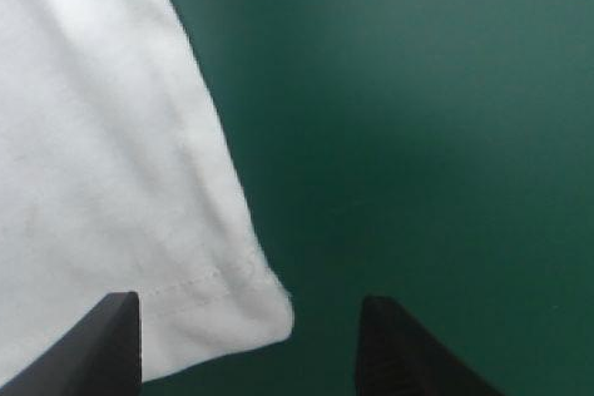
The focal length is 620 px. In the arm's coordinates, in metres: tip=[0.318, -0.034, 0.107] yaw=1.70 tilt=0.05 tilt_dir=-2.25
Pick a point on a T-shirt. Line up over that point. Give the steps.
T-shirt: at (8, 156)
Spot straight below the gripper: (253, 263)
Error right in the image ≈ -0.058 m
Error up in the image ≈ 0.026 m
Image right, in the arm's axes = (cos(yaw), sin(yaw)) = (cos(1.70), sin(1.70)) = (-0.129, 0.992)
Image up, in the arm's axes = (-sin(yaw), cos(yaw)) = (-0.992, -0.129)
Move = error right × image right + error up × image up = -0.058 × (-0.129, 0.992) + 0.026 × (-0.992, -0.129) = (-0.018, -0.061) m
Goal = tip + move = (0.318, -0.034) + (-0.018, -0.061) = (0.300, -0.095) m
Distance to move = √((-0.018)² + (-0.061)²) = 0.064 m
Lined up before moving (within 0.02 m)? 0.064 ≥ 0.02, so no
